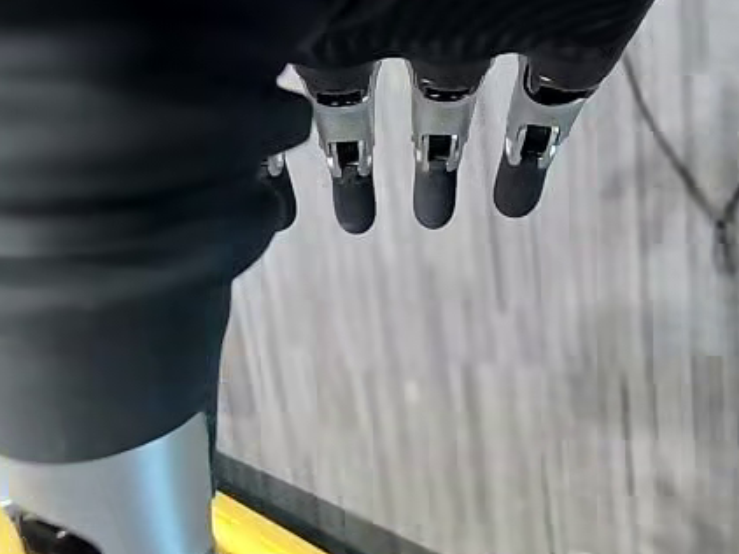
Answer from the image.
Point (281, 262) sits 1.050 metres from the camera.
distance from point (457, 376) to point (149, 381) is roughly 0.767 metres
Judging by eye, point (545, 432) is 0.712 metres from the camera.
When point (149, 381) and point (513, 267) are compared by distance to the camera, the closer is point (149, 381).
